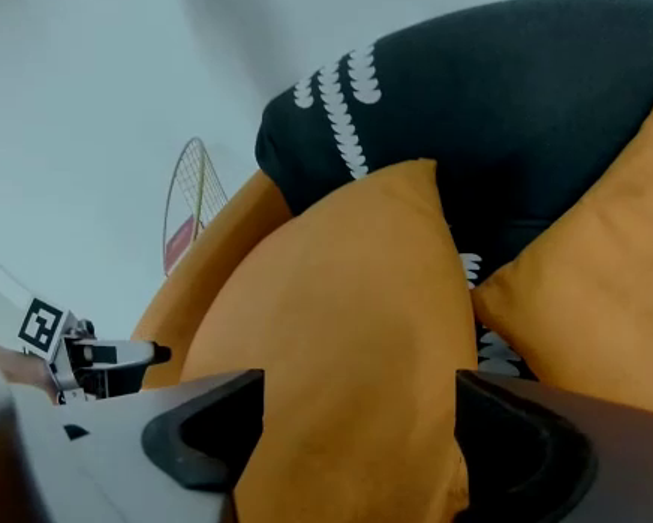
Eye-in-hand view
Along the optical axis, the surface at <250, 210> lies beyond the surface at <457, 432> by 42.3 cm.
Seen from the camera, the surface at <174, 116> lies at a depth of 63.9 cm.
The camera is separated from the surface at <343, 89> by 30.6 cm.
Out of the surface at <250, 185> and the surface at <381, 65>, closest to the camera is the surface at <381, 65>.
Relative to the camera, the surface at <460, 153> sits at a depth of 25.9 cm.
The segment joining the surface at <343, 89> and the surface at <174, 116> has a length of 68.6 cm.
